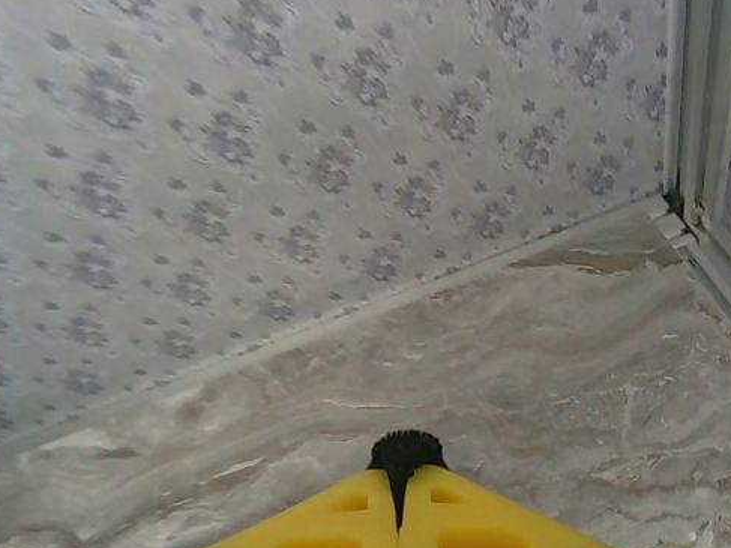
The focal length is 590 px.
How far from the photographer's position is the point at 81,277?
532 mm

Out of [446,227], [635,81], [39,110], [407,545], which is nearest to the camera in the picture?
[407,545]

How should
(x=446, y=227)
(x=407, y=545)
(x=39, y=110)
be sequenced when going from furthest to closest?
(x=446, y=227) → (x=39, y=110) → (x=407, y=545)

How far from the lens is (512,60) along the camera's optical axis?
44.9 centimetres

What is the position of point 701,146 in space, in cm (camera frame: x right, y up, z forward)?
(30.4, 11.5, 51.3)

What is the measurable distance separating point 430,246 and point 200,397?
0.927ft

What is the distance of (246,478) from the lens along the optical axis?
1.753 ft

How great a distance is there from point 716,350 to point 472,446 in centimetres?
20.9

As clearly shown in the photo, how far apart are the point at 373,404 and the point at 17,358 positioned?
36.0 centimetres

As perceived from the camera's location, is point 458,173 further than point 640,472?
Yes

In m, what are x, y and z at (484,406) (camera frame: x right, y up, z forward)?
(0.101, -0.112, 0.494)

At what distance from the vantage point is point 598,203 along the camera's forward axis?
1.896 feet

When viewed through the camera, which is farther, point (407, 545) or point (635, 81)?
point (635, 81)

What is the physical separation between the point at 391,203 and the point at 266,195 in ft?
0.364

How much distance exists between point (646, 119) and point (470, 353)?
0.262 meters

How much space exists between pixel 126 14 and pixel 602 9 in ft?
1.101

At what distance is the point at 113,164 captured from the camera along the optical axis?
457mm

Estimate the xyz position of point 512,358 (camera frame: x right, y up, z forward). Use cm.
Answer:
(13.0, -7.4, 51.1)

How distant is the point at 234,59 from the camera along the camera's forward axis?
41.3 cm

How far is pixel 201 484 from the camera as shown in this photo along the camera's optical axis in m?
0.548

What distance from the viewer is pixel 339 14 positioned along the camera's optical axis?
402 mm

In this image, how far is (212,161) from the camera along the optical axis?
18.47 inches

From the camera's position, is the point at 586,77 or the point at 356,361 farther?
the point at 356,361
